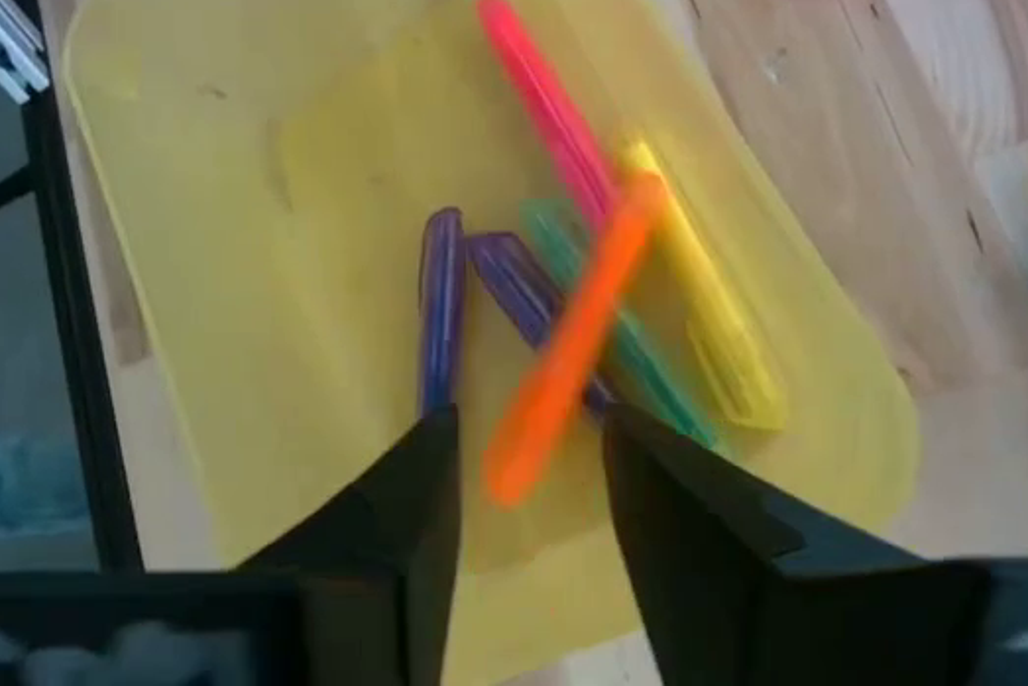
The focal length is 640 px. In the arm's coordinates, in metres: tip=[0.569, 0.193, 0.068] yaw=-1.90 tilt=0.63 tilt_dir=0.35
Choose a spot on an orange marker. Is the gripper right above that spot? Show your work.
Orange marker: pixel (571, 337)
Spot straight below the gripper: (628, 424)
Error right in the picture ~ -0.008 m
Error up in the picture ~ 0.021 m
Picture right, in the arm's axes = (cos(yaw), sin(yaw)) = (cos(-1.90), sin(-1.90)) = (-0.323, -0.946)
Picture up, in the arm's axes = (-sin(yaw), cos(yaw)) = (0.946, -0.323)
Move = error right * picture right + error up * picture up = -0.008 * (-0.323, -0.946) + 0.021 * (0.946, -0.323) = (0.022, 0.001) m
Target = tip + move = (0.569, 0.193) + (0.022, 0.001) = (0.591, 0.194) m
Length of the move = sqrt(0.022**2 + 0.001**2) = 0.022 m
Lined up (within 0.02 m)? 0.022 >= 0.02, so no
